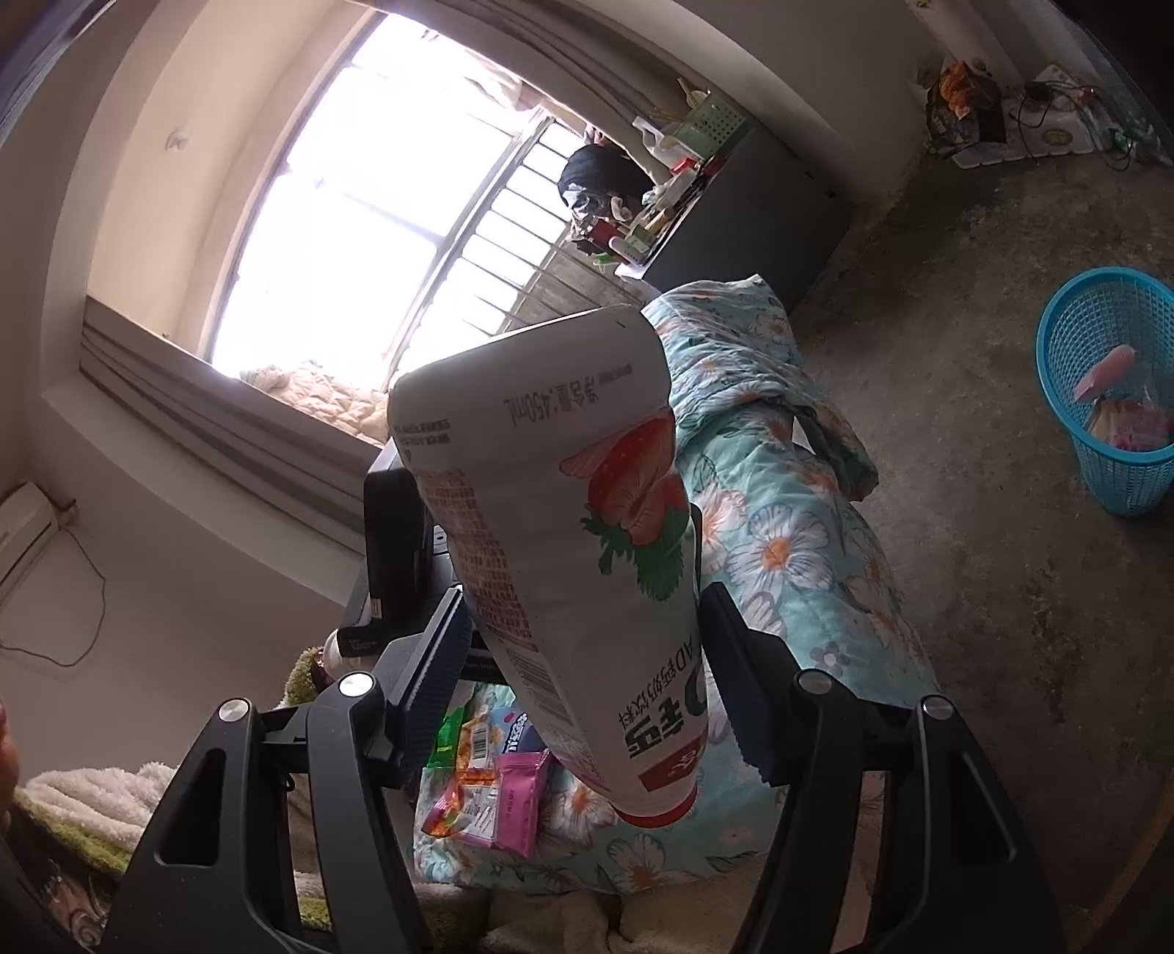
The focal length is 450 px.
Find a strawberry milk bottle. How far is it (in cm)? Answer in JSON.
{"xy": [566, 529], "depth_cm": 8.4}
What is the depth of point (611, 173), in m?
1.31
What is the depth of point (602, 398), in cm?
8.0
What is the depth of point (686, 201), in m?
1.00
